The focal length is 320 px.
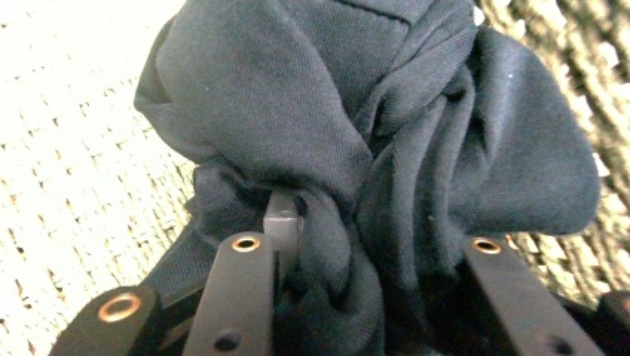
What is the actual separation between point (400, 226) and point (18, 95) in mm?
171

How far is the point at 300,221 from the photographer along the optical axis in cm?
7.9

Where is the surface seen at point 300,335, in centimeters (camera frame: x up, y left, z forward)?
(-3.1, 0.3, 6.2)

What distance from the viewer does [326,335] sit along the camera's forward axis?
2.45 inches

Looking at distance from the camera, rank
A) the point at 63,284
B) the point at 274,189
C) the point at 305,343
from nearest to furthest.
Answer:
the point at 305,343, the point at 274,189, the point at 63,284

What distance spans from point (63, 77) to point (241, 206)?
117 millimetres

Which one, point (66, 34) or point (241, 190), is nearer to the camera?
point (241, 190)

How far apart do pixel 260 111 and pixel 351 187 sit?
0.029m

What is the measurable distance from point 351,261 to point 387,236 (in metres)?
0.010

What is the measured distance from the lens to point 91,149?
0.469ft

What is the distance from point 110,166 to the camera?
14.3 cm

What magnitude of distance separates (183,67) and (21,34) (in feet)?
0.398

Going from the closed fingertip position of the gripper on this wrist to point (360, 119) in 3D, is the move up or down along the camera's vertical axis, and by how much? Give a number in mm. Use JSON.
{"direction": "up", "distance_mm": 22}

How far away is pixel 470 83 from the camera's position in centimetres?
7.9

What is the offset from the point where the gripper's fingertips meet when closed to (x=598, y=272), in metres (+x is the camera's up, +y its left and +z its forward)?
(-0.041, -0.135, 0.050)

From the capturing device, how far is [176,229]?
145mm

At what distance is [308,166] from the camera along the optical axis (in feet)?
0.254

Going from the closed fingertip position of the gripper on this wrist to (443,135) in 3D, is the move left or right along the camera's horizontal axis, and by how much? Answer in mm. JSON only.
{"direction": "right", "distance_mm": 20}

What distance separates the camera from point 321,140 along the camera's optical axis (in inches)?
3.01

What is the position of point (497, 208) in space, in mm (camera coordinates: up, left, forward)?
(-7, -43, 76)

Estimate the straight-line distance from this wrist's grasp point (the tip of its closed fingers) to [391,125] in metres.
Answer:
0.042

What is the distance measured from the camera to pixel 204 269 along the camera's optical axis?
0.298 ft

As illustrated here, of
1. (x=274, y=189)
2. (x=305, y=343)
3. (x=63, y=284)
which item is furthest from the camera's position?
(x=63, y=284)

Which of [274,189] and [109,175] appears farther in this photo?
[109,175]

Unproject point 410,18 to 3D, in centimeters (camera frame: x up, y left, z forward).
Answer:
(3.8, -2.2, 7.5)

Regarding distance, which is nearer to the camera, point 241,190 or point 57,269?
point 241,190

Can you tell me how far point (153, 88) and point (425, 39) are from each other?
0.078m
